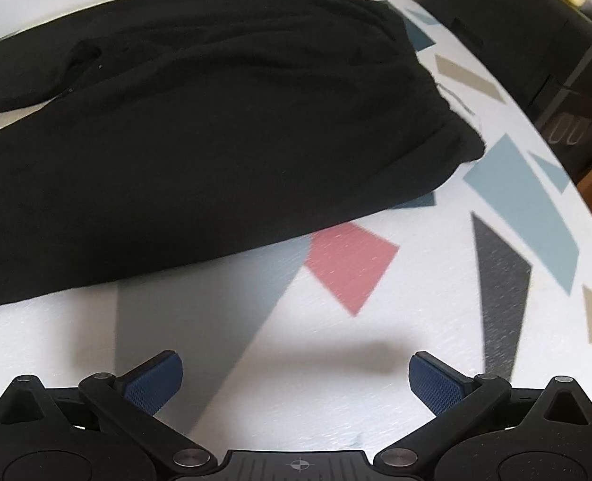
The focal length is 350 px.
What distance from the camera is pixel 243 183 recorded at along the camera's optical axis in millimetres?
194

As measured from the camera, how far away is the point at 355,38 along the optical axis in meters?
0.289

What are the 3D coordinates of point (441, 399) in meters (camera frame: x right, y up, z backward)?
(0.047, -0.050, -0.098)

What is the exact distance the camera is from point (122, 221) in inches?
6.79

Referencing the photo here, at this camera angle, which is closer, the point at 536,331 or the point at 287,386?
the point at 287,386

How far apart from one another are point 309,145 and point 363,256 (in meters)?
0.076

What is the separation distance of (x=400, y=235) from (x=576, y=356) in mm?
158

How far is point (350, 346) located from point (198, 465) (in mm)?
122

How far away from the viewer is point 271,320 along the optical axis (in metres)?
0.168

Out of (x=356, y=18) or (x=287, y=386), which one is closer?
(x=287, y=386)

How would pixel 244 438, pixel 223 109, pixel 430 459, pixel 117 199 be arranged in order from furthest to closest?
pixel 223 109 → pixel 117 199 → pixel 244 438 → pixel 430 459

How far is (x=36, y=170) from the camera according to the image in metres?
0.186

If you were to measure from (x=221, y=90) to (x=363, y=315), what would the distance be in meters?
0.173

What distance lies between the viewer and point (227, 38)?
26.9 cm

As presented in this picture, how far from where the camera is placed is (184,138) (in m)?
0.201

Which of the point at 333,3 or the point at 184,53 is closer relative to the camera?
the point at 184,53

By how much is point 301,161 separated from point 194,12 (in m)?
0.232

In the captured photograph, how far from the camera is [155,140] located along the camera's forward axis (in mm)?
199

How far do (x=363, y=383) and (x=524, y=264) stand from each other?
0.485 feet

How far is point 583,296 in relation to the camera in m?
0.205

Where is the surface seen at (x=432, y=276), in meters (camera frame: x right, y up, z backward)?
(0.079, -0.020, -0.192)

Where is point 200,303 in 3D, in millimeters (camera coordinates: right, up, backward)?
(-47, -30, -167)

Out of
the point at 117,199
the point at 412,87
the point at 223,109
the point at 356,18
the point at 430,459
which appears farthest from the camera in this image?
the point at 356,18
